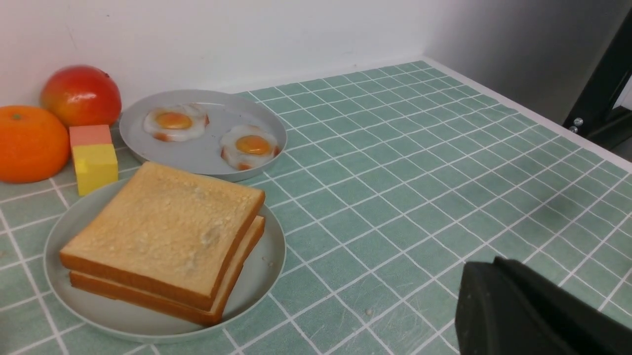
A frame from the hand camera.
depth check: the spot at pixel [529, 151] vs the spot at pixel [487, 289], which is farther the spot at pixel [529, 151]
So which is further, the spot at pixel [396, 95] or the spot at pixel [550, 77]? the spot at pixel [550, 77]
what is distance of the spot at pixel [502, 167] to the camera 67.1 cm
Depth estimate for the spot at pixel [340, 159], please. 59.5 cm
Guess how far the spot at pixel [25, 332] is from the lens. 30.5 cm
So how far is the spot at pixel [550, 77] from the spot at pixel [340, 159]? 116.9 cm
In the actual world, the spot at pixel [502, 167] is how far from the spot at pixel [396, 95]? 25.5 cm
